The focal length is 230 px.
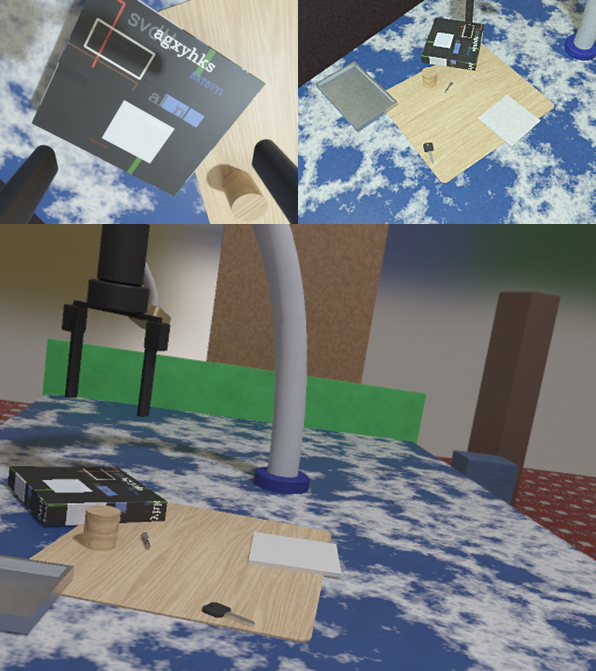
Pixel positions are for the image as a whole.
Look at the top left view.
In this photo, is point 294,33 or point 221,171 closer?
point 294,33

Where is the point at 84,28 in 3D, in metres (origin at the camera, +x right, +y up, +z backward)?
(-0.052, 0.068, -0.189)

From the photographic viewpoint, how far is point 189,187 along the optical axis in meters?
0.278

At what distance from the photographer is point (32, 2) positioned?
209mm

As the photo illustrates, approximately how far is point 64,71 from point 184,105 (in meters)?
0.111

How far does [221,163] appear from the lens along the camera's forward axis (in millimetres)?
262

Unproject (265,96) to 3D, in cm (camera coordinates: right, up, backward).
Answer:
(11.6, 1.5, -23.2)

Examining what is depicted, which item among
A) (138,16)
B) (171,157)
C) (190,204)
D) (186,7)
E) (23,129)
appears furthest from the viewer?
(190,204)

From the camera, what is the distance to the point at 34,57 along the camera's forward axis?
227 mm

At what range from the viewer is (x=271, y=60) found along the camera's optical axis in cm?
21.9

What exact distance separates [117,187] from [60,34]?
0.181 meters

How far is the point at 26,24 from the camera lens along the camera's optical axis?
0.216 meters

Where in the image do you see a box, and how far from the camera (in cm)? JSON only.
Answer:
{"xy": [142, 93], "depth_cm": 20.8}

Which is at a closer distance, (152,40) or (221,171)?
(152,40)

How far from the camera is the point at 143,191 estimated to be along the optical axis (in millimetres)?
281

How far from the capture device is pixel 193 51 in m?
0.193

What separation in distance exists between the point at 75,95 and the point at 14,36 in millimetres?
84

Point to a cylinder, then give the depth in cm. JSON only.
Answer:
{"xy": [244, 196], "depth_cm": 23.0}

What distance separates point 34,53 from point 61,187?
0.523 feet
